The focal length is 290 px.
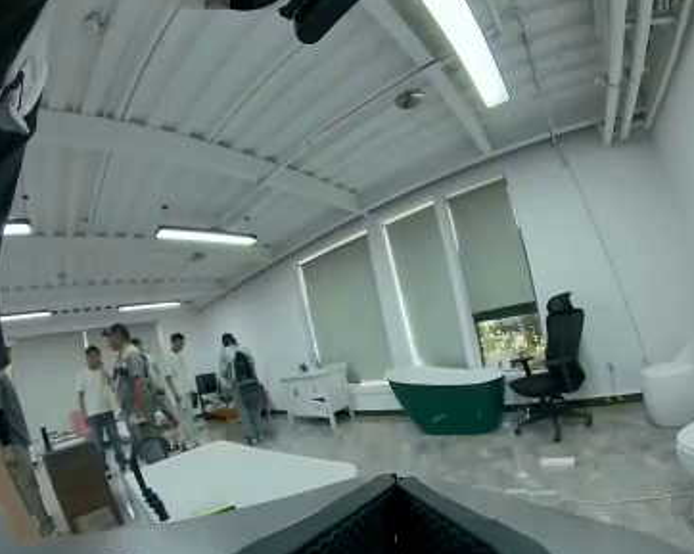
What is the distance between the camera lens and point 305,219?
161.48 inches

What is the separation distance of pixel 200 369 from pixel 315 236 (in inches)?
193.87

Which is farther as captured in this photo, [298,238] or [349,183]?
[298,238]

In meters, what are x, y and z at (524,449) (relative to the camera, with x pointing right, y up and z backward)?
(1.295, -1.251, -1.635)

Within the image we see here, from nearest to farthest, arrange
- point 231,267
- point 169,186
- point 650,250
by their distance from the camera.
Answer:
1. point 650,250
2. point 169,186
3. point 231,267

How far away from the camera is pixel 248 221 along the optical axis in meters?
3.824

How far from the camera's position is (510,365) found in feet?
8.687

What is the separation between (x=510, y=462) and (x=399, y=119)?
2.877 meters

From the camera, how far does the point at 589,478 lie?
104.1cm

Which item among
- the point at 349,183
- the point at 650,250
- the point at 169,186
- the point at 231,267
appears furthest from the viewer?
the point at 231,267

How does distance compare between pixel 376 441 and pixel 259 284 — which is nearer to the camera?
pixel 376 441

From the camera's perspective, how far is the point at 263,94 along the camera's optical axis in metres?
1.971

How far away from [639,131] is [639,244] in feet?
3.805

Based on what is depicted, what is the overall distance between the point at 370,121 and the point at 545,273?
212.3cm

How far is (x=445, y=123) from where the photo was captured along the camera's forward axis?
249.3 cm

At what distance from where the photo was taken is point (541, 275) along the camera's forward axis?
2.451 meters

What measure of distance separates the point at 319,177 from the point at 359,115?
3.145ft

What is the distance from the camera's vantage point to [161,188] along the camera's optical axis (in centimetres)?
268.7

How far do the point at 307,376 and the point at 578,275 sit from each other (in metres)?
3.456

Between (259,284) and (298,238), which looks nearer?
(298,238)

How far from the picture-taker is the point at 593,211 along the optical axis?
2164mm

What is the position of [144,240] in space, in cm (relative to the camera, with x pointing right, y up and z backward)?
(-253.7, 53.0, -343.9)

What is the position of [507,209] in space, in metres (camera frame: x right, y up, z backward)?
(1.652, 0.767, -2.797)
